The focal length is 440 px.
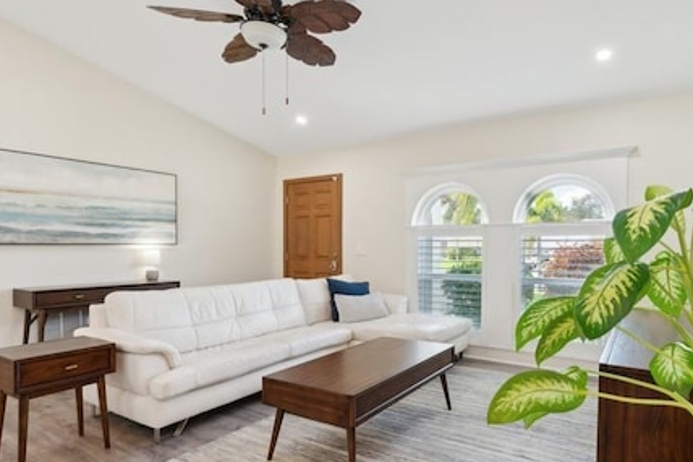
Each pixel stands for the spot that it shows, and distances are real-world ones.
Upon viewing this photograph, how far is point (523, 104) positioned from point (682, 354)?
11.5 feet

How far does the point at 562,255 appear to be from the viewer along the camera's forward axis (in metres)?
4.04

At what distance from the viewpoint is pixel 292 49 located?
267 centimetres

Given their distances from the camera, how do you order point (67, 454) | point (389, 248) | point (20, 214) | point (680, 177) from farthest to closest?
1. point (389, 248)
2. point (20, 214)
3. point (680, 177)
4. point (67, 454)

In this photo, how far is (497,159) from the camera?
4.37 metres

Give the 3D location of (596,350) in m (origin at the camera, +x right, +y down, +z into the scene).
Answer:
(2.37, 1.14, 3.86)

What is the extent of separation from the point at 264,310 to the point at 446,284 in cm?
203

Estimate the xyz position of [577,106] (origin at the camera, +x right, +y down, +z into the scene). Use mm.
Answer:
(2151, -1155, 3863)

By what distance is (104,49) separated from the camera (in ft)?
14.3

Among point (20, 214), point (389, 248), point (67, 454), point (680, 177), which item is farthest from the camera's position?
point (389, 248)

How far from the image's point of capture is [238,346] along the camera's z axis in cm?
352

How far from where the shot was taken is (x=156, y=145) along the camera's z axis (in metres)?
5.15

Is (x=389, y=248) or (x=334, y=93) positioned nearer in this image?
(x=334, y=93)

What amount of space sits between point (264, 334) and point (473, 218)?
98.5 inches

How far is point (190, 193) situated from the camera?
215 inches

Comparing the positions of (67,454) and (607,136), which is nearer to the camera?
(67,454)

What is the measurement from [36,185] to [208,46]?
2.02 meters

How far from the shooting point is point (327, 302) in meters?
4.72

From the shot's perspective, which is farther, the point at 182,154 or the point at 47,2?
the point at 182,154

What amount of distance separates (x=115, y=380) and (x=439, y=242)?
131 inches

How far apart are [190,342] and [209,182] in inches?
108

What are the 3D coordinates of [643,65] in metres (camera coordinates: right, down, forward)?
(2.26, -1.25, 3.11)

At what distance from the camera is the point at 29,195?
4.27m
